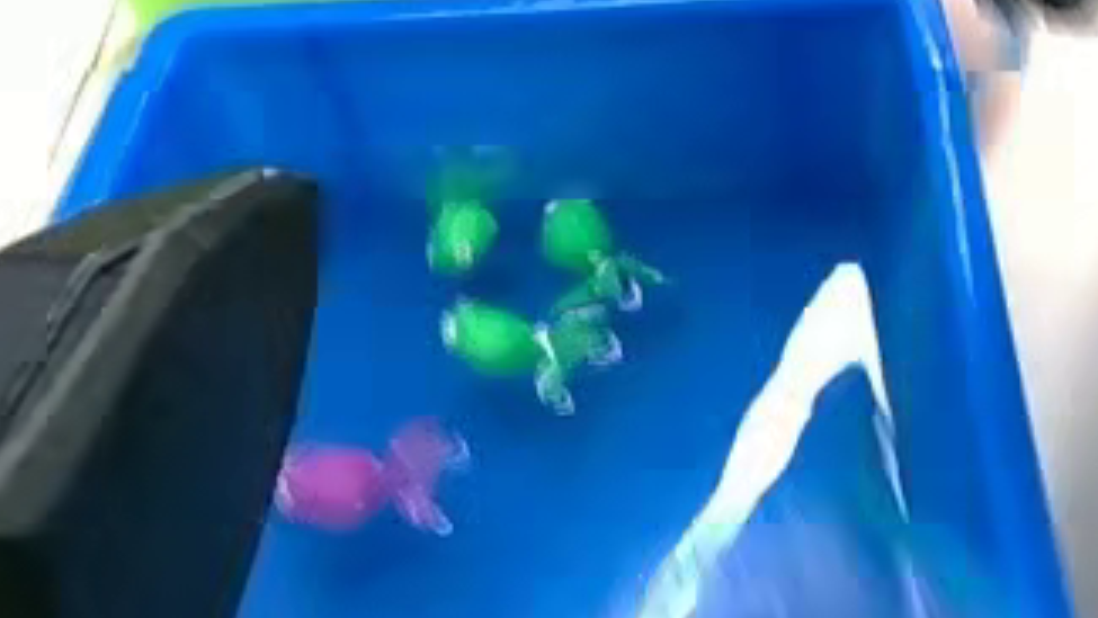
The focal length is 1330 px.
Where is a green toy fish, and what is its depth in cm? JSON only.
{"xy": [572, 227], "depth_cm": 32.5}
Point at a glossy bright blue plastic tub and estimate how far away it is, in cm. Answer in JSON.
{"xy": [768, 130], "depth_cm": 31.8}
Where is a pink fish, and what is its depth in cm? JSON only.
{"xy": [332, 484], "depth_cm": 27.4}
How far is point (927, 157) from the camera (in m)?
0.259
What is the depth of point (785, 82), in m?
0.307
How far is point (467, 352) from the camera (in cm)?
30.7
